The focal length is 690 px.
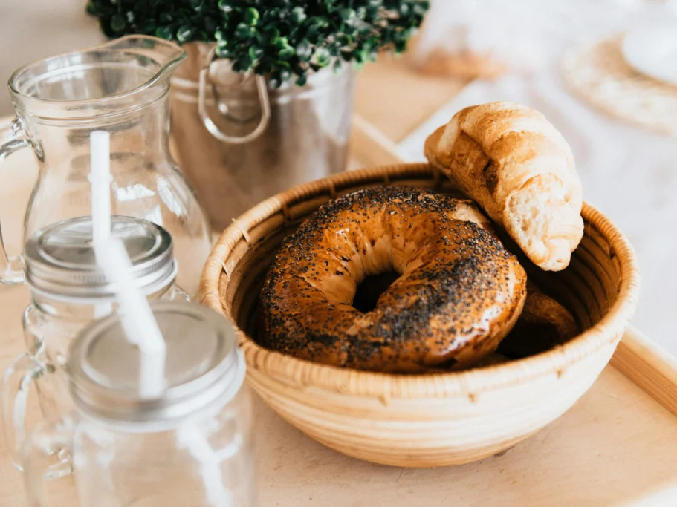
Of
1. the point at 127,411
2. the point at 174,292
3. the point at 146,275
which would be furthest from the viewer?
the point at 174,292

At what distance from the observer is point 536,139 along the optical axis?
0.58 metres

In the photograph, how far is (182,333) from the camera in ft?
1.27

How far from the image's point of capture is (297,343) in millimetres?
513

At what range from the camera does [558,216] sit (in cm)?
55

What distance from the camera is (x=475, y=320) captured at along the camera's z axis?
487 millimetres

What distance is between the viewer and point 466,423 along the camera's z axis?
0.45 m

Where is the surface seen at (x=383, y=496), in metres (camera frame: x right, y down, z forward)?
(0.03, 0.19, 0.53)

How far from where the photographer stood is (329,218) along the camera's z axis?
0.61 m

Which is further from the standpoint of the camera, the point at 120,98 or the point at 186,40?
the point at 186,40

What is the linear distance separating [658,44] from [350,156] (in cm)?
80

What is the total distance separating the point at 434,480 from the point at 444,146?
1.01 ft

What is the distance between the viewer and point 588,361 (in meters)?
0.46

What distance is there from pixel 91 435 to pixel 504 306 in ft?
0.97

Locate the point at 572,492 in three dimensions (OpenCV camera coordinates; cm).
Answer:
(18, 18, 53)

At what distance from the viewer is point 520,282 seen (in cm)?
53

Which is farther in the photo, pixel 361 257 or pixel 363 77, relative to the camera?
pixel 363 77

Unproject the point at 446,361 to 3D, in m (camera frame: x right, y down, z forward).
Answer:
(0.08, 0.08, 0.48)

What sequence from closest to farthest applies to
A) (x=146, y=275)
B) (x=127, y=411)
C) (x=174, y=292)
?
(x=127, y=411)
(x=146, y=275)
(x=174, y=292)

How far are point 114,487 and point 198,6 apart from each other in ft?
1.56

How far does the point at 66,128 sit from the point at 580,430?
1.65 ft

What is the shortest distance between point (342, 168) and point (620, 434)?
0.47 m

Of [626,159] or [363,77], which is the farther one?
[363,77]
